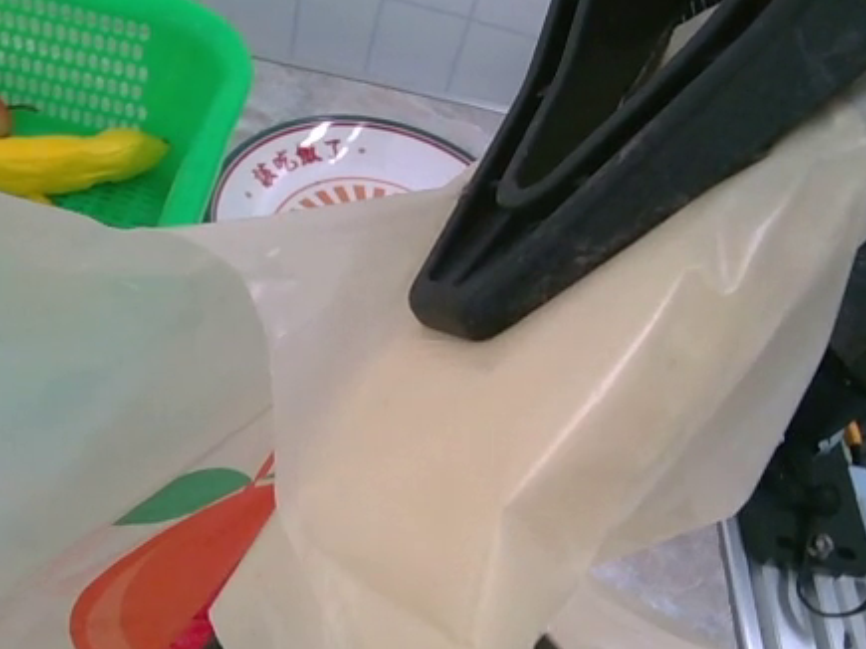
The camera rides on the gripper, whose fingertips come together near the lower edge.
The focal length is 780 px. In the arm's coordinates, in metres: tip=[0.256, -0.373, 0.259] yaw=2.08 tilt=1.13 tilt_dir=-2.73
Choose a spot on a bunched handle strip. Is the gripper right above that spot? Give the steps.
Bunched handle strip: at (407, 548)
Spot straight below the gripper: (374, 638)
Offset right in the picture ≈ 0.000 m
Offset up in the picture ≈ 0.004 m
Picture right, in the arm's axes = (cos(yaw), sin(yaw)) = (cos(2.08), sin(2.08)) = (-0.487, 0.873)
Picture up, in the arm's axes = (-sin(yaw), cos(yaw)) = (-0.873, -0.487)
Move = offset right × picture right + offset up × picture up = 0.000 × (-0.487, 0.873) + 0.004 × (-0.873, -0.487) = (-0.003, -0.002) m
New position = tip + move = (0.256, -0.373) + (-0.003, -0.002) = (0.253, -0.375) m
Distance to move = √((-0.003)² + (-0.002)²) = 0.004 m
Lined up (within 0.02 m)? 0.004 < 0.02, so yes
